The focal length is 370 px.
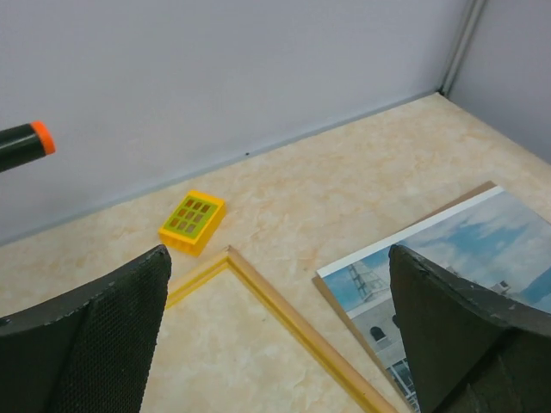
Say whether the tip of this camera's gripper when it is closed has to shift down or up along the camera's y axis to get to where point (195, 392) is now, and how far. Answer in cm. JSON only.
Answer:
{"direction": "down", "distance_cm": 19.9}

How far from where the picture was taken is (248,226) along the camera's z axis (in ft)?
1.98

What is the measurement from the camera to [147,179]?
0.67m

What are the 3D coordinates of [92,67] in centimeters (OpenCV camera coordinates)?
(-24.9, -18.9, 50.6)

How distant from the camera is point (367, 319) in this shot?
494 millimetres

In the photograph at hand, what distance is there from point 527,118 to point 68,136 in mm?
887

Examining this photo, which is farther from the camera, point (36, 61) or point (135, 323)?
point (36, 61)

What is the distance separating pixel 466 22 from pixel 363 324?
2.360 feet

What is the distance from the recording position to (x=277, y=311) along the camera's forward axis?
49.8 centimetres

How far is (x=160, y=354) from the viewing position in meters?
0.46

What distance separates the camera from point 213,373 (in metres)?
0.45

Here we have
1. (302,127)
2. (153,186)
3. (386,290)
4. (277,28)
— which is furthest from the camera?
(302,127)

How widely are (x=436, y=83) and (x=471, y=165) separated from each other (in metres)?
0.31

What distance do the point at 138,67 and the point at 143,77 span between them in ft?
0.06

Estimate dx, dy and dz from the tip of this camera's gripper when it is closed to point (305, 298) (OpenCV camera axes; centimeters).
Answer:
(4.0, 10.9, 37.0)

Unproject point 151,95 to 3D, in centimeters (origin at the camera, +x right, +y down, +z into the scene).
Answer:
(-19.2, -17.1, 57.5)

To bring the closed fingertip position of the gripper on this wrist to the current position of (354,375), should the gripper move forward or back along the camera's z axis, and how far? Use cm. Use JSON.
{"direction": "forward", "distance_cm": 28.9}

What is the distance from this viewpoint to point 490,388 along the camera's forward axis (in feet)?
0.25

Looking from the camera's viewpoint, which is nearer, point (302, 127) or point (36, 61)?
point (36, 61)

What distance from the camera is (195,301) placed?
0.51 m

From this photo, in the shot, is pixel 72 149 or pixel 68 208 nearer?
pixel 72 149

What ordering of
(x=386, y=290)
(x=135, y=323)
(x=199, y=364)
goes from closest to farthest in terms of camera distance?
(x=135, y=323) < (x=199, y=364) < (x=386, y=290)

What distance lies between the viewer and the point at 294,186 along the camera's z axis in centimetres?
67.0

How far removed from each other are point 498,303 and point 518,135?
0.90m

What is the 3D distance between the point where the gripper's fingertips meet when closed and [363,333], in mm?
379

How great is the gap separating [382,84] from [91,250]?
67.0 centimetres

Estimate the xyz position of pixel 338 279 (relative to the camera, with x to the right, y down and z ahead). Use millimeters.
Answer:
(91, 105, 536)
